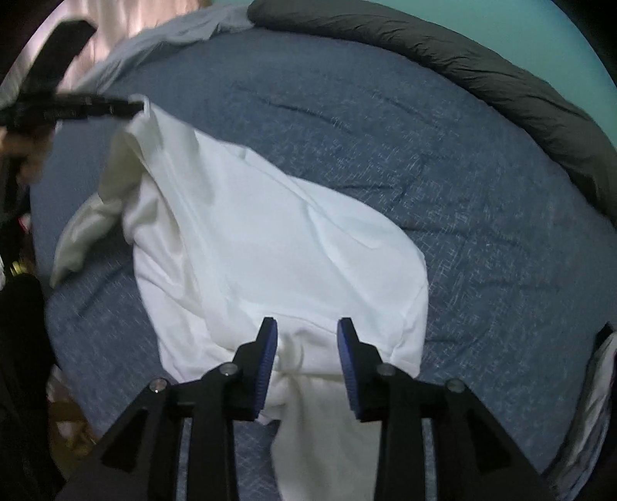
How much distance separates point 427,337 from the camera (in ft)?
0.679

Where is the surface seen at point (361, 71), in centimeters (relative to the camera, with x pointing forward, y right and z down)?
(43.8, 14.0, -48.2)

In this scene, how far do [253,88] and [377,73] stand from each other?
0.327m

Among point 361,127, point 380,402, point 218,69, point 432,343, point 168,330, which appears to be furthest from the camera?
point 218,69

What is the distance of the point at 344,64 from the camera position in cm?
45.6

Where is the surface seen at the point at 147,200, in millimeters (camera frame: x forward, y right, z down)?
(201, -164, -66)

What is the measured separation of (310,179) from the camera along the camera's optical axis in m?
0.280

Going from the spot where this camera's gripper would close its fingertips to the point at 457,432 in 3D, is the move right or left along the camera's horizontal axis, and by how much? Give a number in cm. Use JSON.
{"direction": "right", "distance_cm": 4.3}

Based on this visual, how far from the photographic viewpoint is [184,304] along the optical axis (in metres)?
0.185

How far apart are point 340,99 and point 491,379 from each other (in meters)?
0.499

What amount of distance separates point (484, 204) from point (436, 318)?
0.692ft

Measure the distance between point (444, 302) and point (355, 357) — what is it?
0.185 meters

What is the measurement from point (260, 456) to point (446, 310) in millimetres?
236

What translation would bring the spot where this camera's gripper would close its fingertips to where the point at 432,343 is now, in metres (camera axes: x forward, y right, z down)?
(0.077, 0.127, 0.044)

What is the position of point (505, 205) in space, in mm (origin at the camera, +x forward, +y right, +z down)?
(282, 333, -98)

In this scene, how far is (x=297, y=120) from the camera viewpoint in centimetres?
33.1

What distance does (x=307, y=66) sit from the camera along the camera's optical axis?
1.441 ft

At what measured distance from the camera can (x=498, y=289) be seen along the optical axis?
0.226 m

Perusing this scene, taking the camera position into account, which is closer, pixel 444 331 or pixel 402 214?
pixel 444 331

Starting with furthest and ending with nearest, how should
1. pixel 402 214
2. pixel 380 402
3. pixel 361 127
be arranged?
pixel 361 127 > pixel 402 214 > pixel 380 402

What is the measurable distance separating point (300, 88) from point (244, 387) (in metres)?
0.503

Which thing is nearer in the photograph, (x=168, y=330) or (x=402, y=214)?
(x=168, y=330)

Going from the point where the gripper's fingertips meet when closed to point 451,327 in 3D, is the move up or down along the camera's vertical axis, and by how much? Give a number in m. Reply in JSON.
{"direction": "down", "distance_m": 0.031}

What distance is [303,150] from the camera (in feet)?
0.987

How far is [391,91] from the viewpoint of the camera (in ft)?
1.315

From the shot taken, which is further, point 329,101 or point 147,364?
point 329,101

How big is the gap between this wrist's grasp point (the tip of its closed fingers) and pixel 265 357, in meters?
0.040
